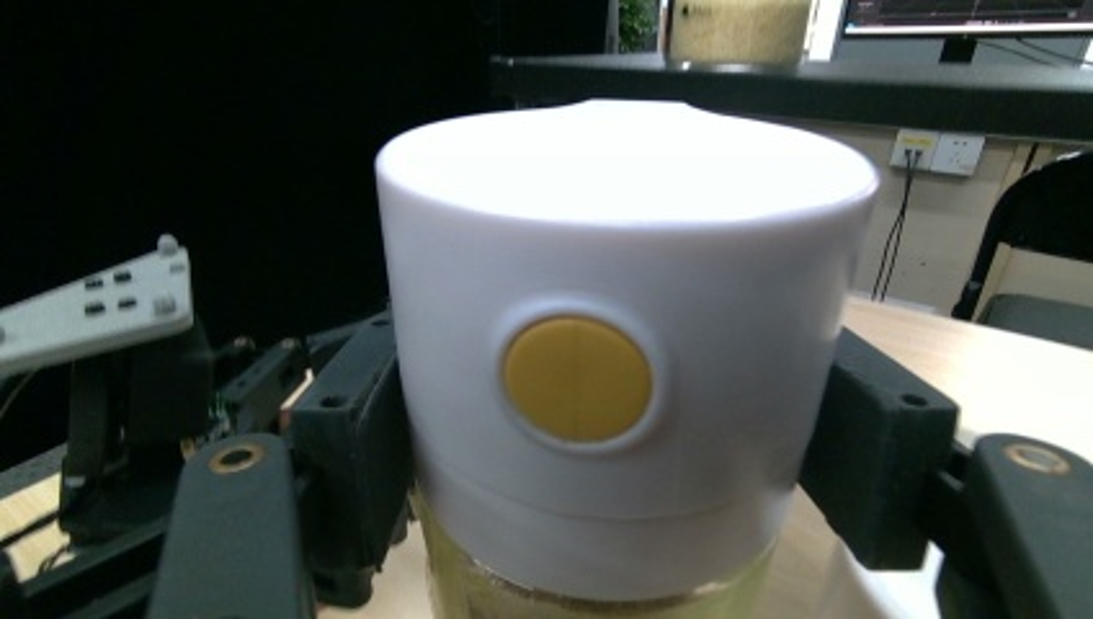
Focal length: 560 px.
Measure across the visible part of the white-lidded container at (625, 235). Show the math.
Real size ≈ 5.2 cm
Edge pixels: (400, 350), (831, 350)
Size in pixels = 831 − 400 = 431 px
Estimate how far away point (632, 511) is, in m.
0.065
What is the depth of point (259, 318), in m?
1.304
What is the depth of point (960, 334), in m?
0.485
